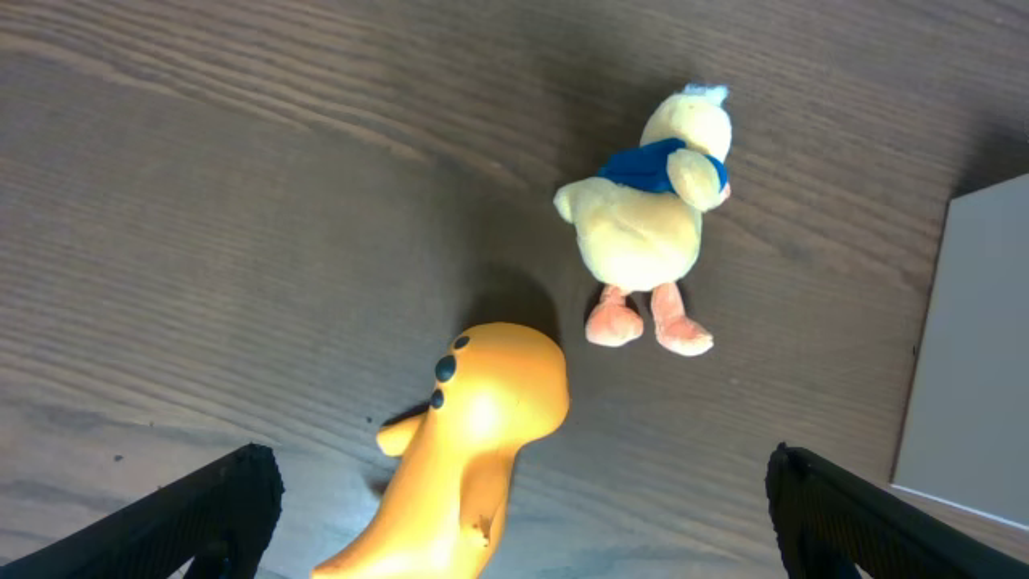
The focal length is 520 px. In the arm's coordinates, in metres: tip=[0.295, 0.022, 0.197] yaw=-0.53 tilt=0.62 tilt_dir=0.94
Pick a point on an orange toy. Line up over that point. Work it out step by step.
Orange toy: pixel (499, 402)
Going straight down, the gripper lands at: (492, 414)
Gap right in the image ≈ 0.003 m
Gap up in the image ≈ 0.005 m
Image right, in the arm's axes = (cos(yaw), sin(yaw)) = (cos(-0.53), sin(-0.53)) = (0.863, -0.506)
Image up, in the arm's axes = (-sin(yaw), cos(yaw)) = (0.506, 0.863)
Move = gap right × image right + gap up × image up = 0.003 × (0.863, -0.506) + 0.005 × (0.506, 0.863) = (0.005, 0.003) m
New position = tip + move = (0.295, 0.022) + (0.005, 0.003) = (0.300, 0.025) m
Length of the move = √(0.005² + 0.003²) = 0.006 m
Already lined up (within 0.02 m)? 0.006 < 0.02, so yes
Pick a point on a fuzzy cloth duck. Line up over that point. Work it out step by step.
Fuzzy cloth duck: pixel (634, 208)
Going straight down, the gripper lands at: (492, 414)
Gap right in the image ≈ 0.066 m
Gap up in the image ≈ 0.099 m
Image right, in the arm's axes = (cos(yaw), sin(yaw)) = (cos(-0.53), sin(-0.53)) = (0.863, -0.506)
Image up, in the arm's axes = (-sin(yaw), cos(yaw)) = (0.506, 0.863)
Move = gap right × image right + gap up × image up = 0.066 × (0.863, -0.506) + 0.099 × (0.506, 0.863) = (0.107, 0.052) m
New position = tip + move = (0.295, 0.022) + (0.107, 0.052) = (0.402, 0.074) m
Length of the move = √(0.107² + 0.052²) = 0.119 m
Already lined up (within 0.02 m)? 0.119 ≥ 0.02, so no
